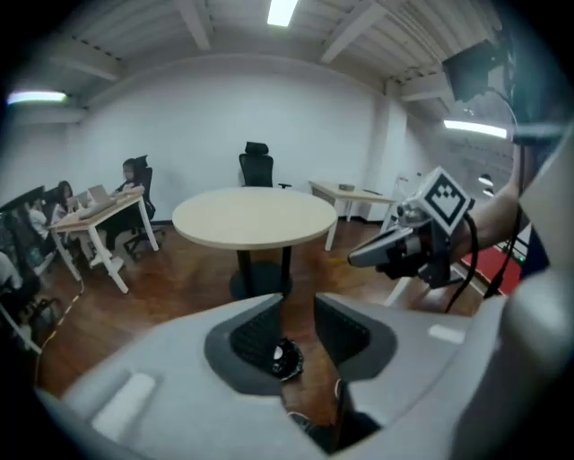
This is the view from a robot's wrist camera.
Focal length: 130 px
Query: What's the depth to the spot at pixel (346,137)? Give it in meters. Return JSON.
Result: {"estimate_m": 1.683}
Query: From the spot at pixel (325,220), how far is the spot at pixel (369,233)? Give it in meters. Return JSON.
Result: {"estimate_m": 1.762}
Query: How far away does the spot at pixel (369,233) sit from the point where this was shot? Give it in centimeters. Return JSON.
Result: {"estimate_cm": 199.6}
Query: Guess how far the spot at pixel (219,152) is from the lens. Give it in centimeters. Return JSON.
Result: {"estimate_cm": 143.7}
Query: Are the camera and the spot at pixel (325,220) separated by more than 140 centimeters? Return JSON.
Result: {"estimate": false}
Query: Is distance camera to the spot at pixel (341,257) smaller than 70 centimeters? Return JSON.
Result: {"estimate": false}
